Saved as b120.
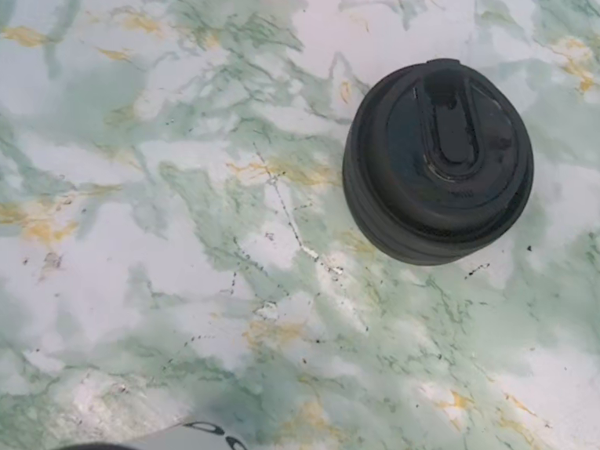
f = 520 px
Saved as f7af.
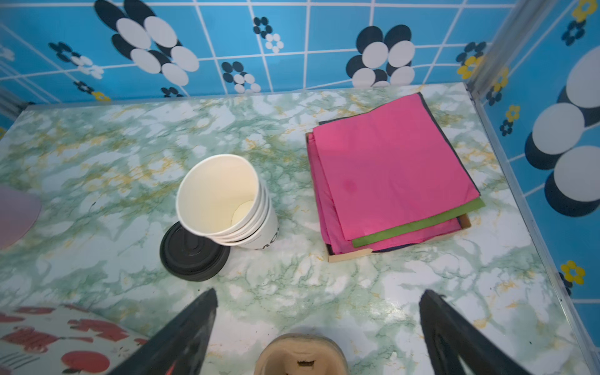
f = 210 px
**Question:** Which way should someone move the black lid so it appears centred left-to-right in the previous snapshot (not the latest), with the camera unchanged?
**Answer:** left

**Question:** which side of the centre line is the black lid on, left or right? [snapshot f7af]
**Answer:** left

